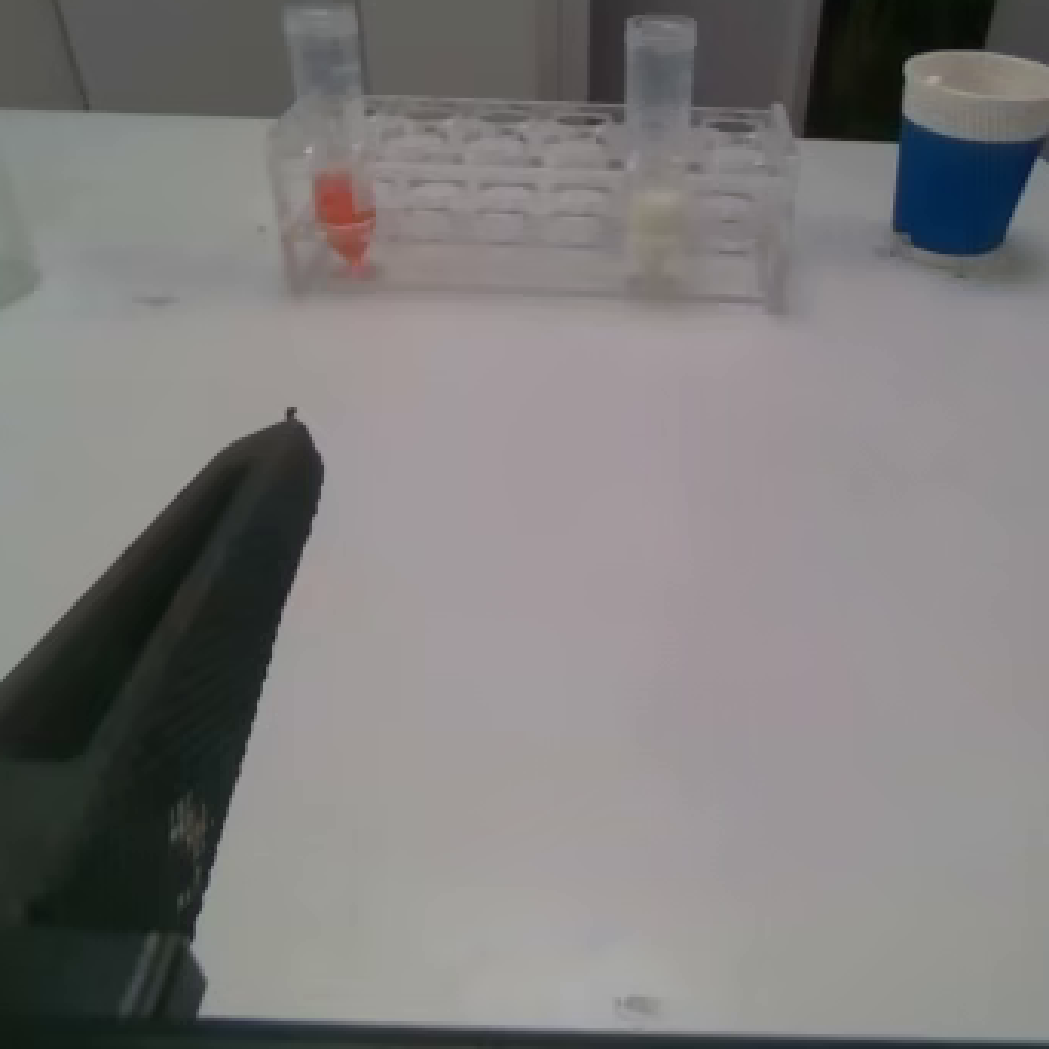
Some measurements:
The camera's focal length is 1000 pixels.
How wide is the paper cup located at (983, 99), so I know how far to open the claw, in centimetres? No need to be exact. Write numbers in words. Six centimetres
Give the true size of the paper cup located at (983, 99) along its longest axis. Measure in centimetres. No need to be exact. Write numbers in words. Ten centimetres
